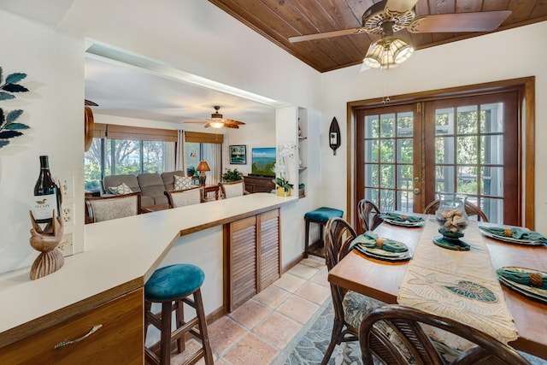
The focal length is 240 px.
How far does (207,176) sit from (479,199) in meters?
6.73

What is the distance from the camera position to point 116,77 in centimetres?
302

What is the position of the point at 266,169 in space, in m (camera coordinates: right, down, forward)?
(-0.20, -0.35, 6.66)

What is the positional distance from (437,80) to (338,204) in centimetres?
196

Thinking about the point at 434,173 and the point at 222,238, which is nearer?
the point at 222,238

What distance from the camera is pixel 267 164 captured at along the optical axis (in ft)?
21.8

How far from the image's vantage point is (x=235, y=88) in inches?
90.0

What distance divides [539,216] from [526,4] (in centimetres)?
197

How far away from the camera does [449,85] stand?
2.78 m

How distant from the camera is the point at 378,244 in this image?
1.57 meters

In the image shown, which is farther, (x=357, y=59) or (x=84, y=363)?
(x=357, y=59)

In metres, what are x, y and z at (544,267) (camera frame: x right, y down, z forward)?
(1.45, 0.46, 1.30)

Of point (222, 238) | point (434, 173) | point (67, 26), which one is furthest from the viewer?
point (434, 173)

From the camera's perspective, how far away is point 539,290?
1.04 metres

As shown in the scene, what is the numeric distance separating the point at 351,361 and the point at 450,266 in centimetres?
94

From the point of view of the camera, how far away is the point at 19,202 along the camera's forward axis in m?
1.11

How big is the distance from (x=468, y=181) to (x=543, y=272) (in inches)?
77.2

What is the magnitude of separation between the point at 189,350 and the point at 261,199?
63.0 inches

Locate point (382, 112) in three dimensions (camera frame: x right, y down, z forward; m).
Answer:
(1.51, -0.97, 3.36)

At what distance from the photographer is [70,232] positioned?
1.27m

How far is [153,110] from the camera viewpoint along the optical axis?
499 cm

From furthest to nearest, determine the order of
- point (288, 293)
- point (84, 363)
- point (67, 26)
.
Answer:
point (288, 293) → point (67, 26) → point (84, 363)

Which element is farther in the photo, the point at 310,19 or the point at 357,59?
the point at 357,59
